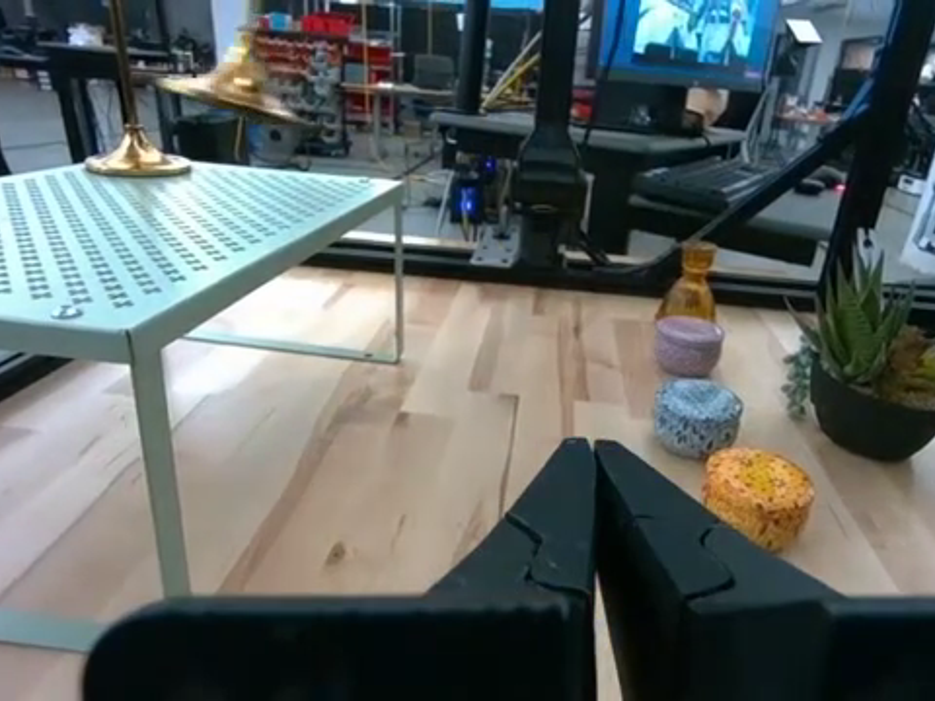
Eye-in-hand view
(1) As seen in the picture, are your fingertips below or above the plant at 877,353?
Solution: The fingertips appear below the plant at 877,353 in the picture.
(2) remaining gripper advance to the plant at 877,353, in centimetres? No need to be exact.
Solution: About 32 centimetres.
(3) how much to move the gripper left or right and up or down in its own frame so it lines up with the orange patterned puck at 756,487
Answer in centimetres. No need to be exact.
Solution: Move the gripper 12 centimetres to the right and 14 centimetres down.
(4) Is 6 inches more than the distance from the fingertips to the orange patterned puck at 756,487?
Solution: No
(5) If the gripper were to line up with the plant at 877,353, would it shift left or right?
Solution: The plant at 877,353? right.
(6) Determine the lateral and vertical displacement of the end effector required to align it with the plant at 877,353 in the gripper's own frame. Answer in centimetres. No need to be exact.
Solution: The in-plane displacement from the gripper axis to the plant at 877,353 amounts to 23 centimetres to the right and 9 centimetres down.
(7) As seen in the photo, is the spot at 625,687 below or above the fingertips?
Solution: The spot at 625,687 appears below the fingertips in the photo.
